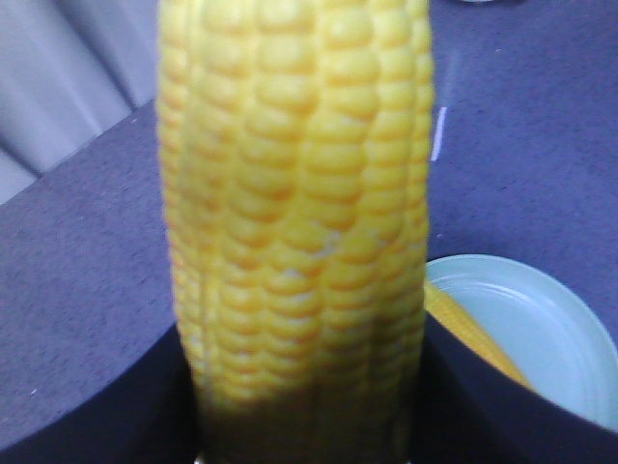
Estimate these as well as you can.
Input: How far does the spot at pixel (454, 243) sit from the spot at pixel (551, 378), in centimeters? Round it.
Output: 13 centimeters
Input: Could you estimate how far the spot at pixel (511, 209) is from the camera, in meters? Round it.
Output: The depth is 0.45 meters.
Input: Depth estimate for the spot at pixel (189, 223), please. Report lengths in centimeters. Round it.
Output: About 8 centimeters from the camera.
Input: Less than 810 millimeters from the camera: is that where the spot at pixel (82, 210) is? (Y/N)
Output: Y.
